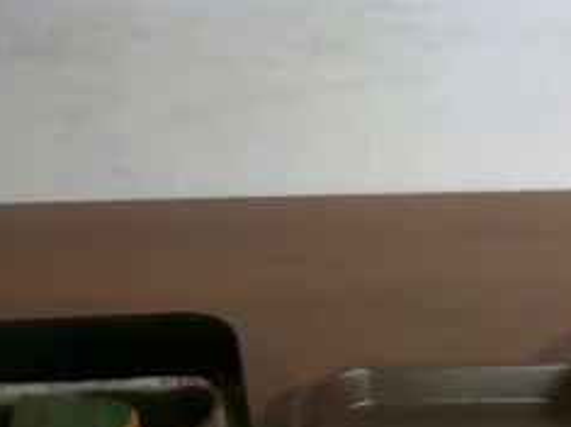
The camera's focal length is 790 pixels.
Q: Estimate the camera's range to the spot at pixel (297, 73).
A. 86.5 cm
B. 60.2 cm
A: B.
Q: Of the two, the spot at pixel (185, 403) and the spot at pixel (389, 168), which one is farther back?
A. the spot at pixel (389, 168)
B. the spot at pixel (185, 403)
A: A.
Q: Which is closer to the camera if you compare the spot at pixel (256, 190) and the spot at pixel (377, 294)?
A. the spot at pixel (377, 294)
B. the spot at pixel (256, 190)
A: A.
Q: Tell me the distance from the camera to the spot at pixel (312, 166).
A. 124.9 cm
B. 63.3 cm
A: B.
Q: How far into the scene is the spot at pixel (329, 8), counting from the camera?
A. 188.6 cm
B. 32.7 cm
C. 105.1 cm
D. 58.6 cm
A: D.
